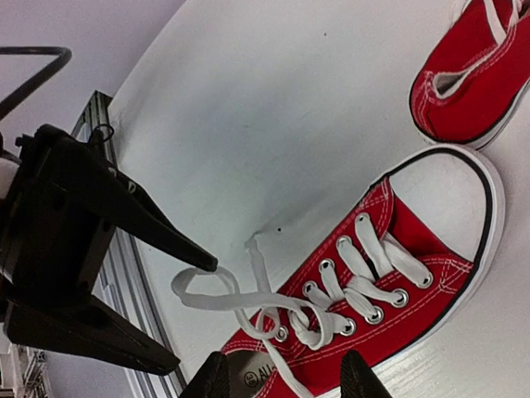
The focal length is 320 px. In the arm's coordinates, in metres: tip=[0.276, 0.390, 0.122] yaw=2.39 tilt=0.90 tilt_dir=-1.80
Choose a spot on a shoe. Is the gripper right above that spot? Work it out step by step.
Shoe: at (515, 22)
Going straight down, the gripper lands at: (366, 333)
Error right in the picture ~ 0.115 m
Error up in the picture ~ 0.154 m
Picture right, in the arm's axes = (cos(yaw), sin(yaw)) = (cos(2.39), sin(2.39)) = (-0.731, 0.683)
Picture up, in the arm's axes = (-sin(yaw), cos(yaw)) = (-0.683, -0.731)
Move = error right * picture right + error up * picture up = 0.115 * (-0.731, 0.683) + 0.154 * (-0.683, -0.731) = (-0.189, -0.034) m
New position = tip + move = (0.276, 0.390) + (-0.189, -0.034) = (0.087, 0.356) m
Length of the move = sqrt((-0.189)**2 + (-0.034)**2) = 0.192 m
Lined up (within 0.02 m)? 0.192 >= 0.02, so no
